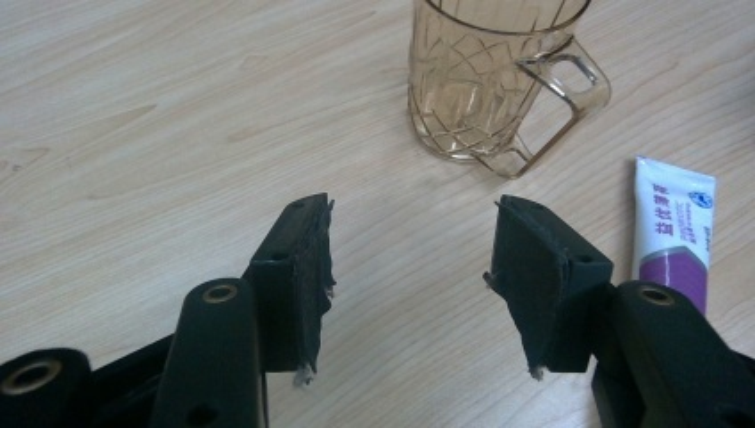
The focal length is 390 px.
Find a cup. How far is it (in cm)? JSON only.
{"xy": [492, 45], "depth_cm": 15.7}
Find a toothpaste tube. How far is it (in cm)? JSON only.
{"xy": [675, 191], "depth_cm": 22.0}
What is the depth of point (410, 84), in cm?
21.9
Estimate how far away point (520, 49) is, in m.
0.159
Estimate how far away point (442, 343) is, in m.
0.199
